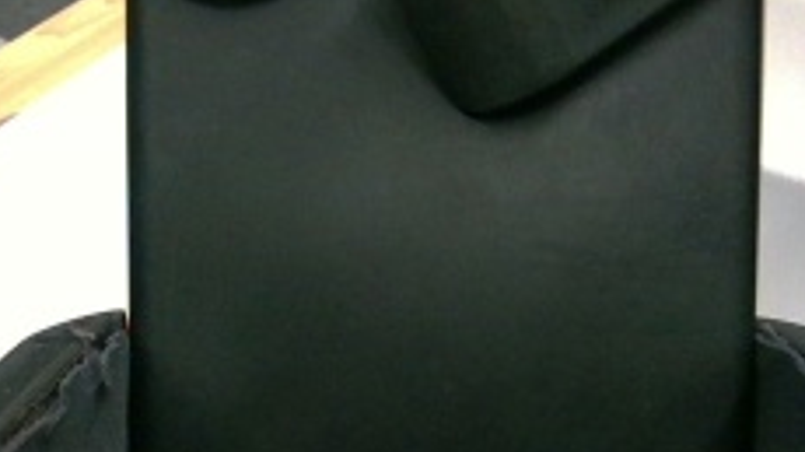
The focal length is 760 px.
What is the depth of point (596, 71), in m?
0.079
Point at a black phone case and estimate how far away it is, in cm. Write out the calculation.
Position in the image: (439, 439)
Edge pixels: (134, 332), (750, 332)
Size in pixels = 750 - 134 = 616 px
Real size ≈ 6.7 cm
Distance = focal length * real size / size in pixels = 760 * 6.7 / 616 = 8.3 cm
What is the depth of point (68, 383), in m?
0.073
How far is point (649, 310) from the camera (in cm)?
8.0
